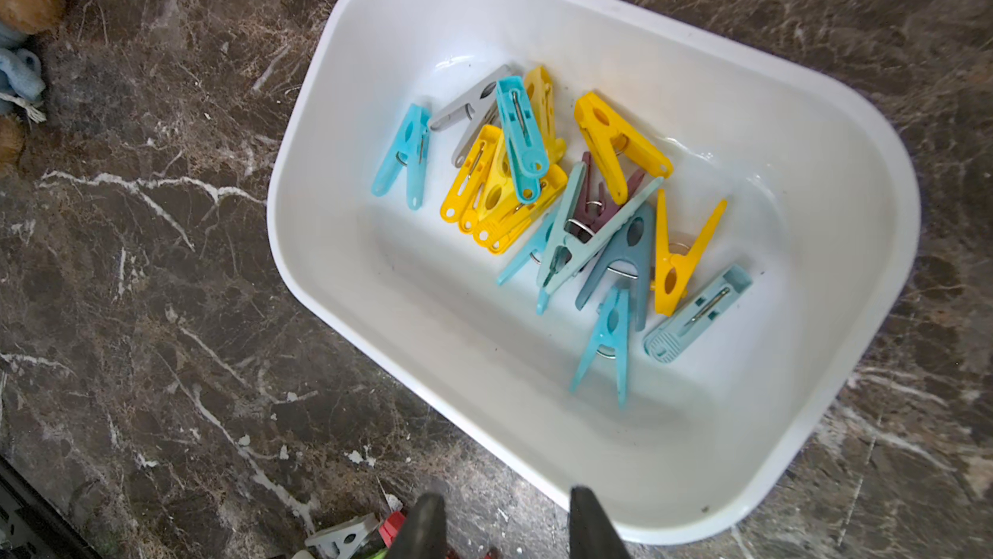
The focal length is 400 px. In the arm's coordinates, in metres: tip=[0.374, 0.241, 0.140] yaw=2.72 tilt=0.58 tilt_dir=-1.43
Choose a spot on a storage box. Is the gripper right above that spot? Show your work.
Storage box: pixel (332, 134)
Spot straight below the gripper: (584, 394)
Gap right in the picture ≈ -0.126 m
Gap up in the picture ≈ 0.127 m
Picture right, in the arm's axes = (cos(yaw), sin(yaw)) = (cos(2.72), sin(2.72)) = (-0.912, 0.409)
Picture up, in the arm's axes = (-sin(yaw), cos(yaw)) = (-0.409, -0.912)
Move = gap right · picture right + gap up · picture up = -0.126 · (-0.912, 0.409) + 0.127 · (-0.409, -0.912) = (0.063, -0.167) m
New position = tip + move = (0.374, 0.241) + (0.063, -0.167) = (0.437, 0.074) m
Length of the move = √(0.063² + (-0.167)²) = 0.178 m
Lined up (within 0.02 m)? 0.178 ≥ 0.02, so no
